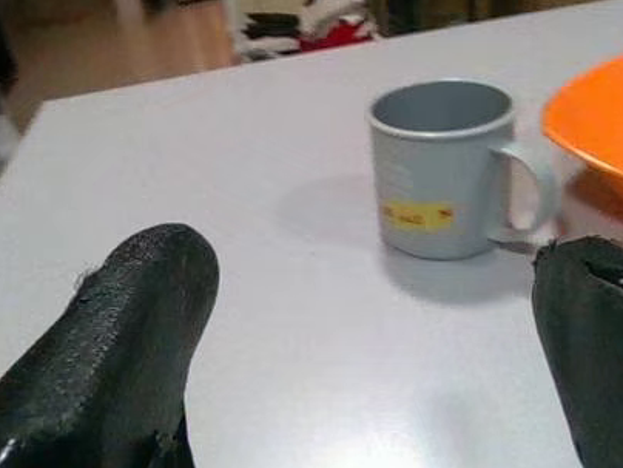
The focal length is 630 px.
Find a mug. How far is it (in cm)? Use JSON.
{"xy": [423, 190], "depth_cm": 31.5}
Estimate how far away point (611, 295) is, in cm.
7.8
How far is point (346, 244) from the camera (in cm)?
36.6
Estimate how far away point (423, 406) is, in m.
0.262
